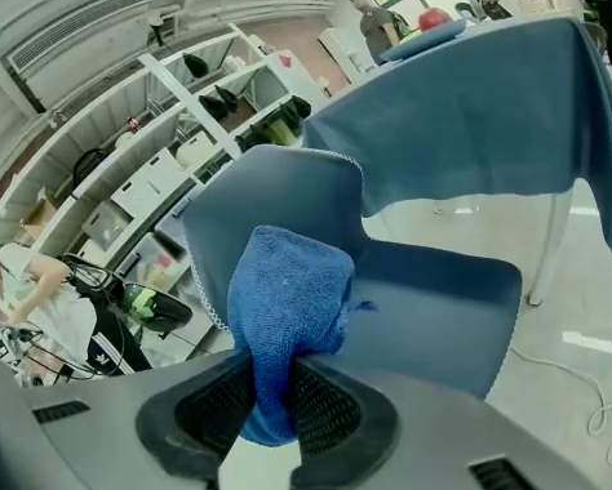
* **blue cloth pixel:** (287, 307)
* **camera-to-surface at (297, 101) distance (cm):** 174.8
